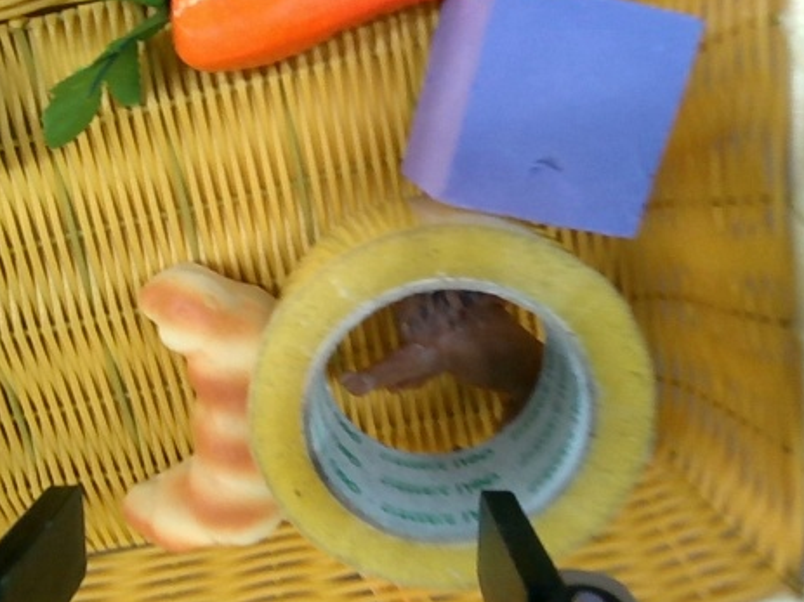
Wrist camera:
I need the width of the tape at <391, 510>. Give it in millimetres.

110 mm or so.

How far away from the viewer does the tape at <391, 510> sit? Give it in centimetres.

Its depth is about 20.6 cm.

